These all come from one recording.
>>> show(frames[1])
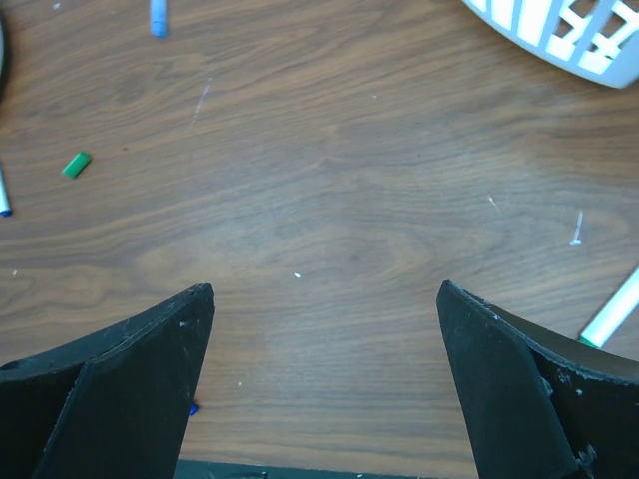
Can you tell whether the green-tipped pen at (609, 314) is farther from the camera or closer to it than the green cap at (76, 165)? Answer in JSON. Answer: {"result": "closer"}
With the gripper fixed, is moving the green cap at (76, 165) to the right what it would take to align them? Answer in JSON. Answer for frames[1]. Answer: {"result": true}
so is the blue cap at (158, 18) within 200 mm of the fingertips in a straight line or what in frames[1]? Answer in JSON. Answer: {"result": false}
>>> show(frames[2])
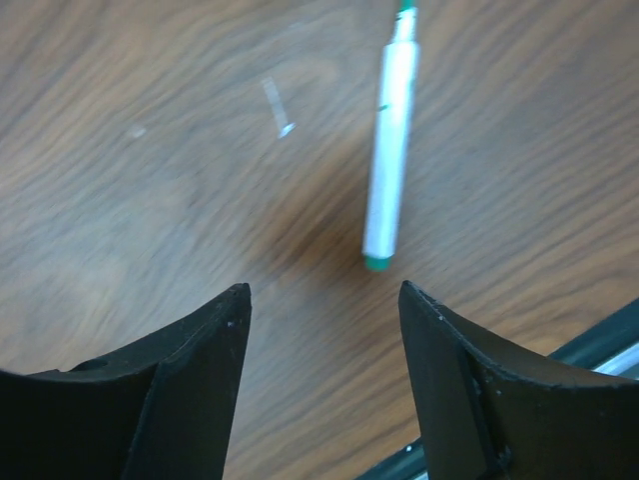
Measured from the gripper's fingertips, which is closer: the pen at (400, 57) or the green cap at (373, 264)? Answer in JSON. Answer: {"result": "green cap"}
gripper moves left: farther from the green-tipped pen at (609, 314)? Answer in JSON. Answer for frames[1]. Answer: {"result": true}
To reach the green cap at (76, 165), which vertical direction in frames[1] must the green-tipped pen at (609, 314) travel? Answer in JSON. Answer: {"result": "up"}
